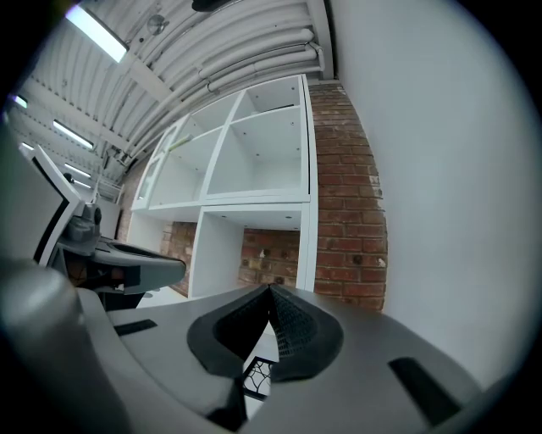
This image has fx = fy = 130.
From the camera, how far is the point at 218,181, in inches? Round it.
16 inches

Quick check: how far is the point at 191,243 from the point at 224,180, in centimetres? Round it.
51 centimetres

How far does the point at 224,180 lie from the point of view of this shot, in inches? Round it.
17 inches

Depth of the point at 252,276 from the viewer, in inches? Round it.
22 inches

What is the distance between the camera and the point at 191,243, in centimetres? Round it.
70 centimetres

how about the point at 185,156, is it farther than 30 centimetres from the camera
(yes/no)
Yes

